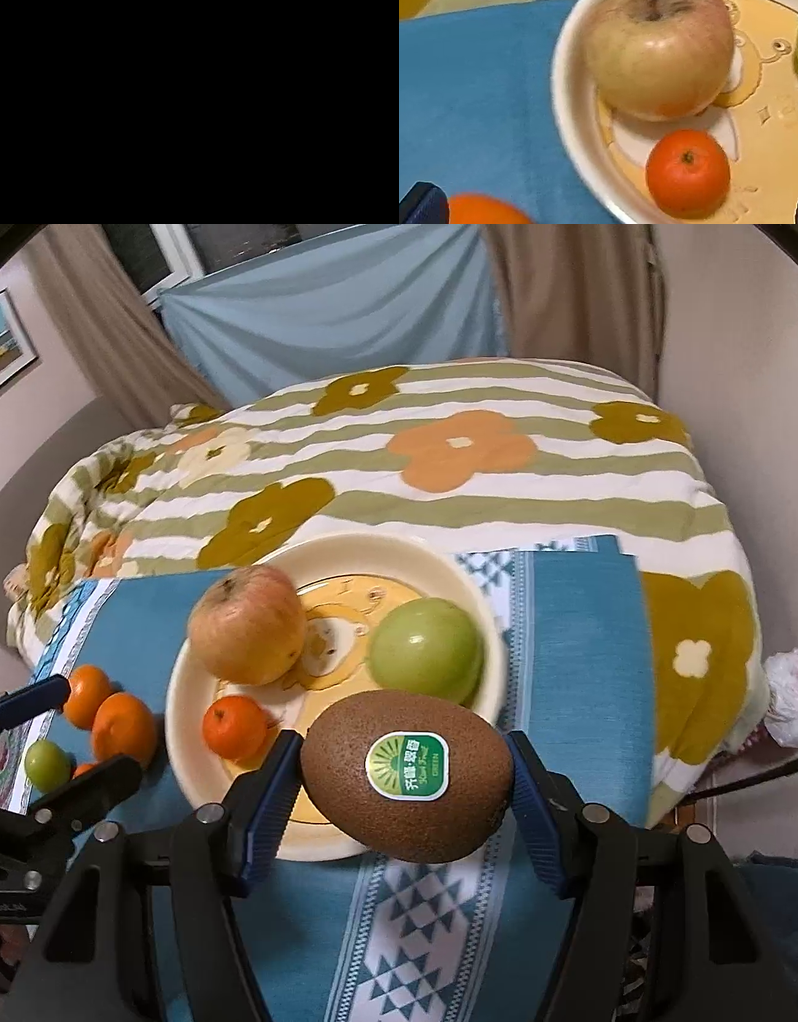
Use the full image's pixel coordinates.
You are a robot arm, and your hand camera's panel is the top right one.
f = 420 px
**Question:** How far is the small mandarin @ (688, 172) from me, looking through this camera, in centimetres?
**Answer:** 17.5 cm

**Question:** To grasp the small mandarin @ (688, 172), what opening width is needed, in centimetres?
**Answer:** 3.8 cm

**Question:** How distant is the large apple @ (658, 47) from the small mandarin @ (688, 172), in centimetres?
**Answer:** 5.5 cm

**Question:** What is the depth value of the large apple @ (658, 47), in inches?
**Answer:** 6.9 in

